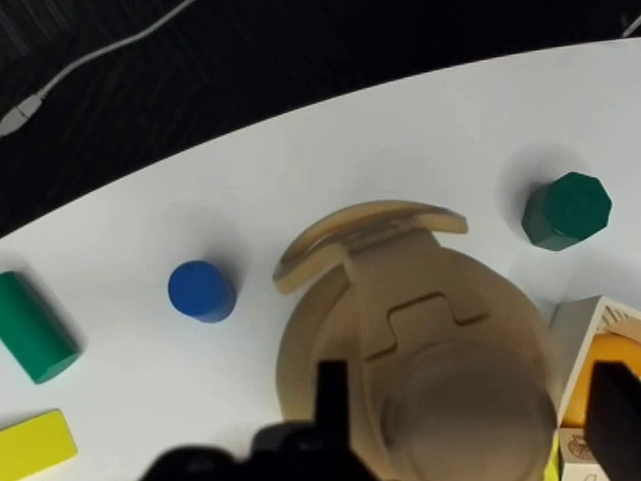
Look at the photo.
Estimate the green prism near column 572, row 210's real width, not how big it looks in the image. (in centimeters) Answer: 5.1 centimeters
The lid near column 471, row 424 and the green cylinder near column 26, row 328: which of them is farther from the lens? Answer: the green cylinder
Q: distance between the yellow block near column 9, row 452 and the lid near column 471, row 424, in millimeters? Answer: 328 millimeters
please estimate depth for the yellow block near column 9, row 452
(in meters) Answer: 0.400 meters
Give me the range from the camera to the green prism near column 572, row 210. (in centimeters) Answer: 39.2 centimeters
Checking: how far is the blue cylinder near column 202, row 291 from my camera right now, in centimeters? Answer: 35.8 centimeters
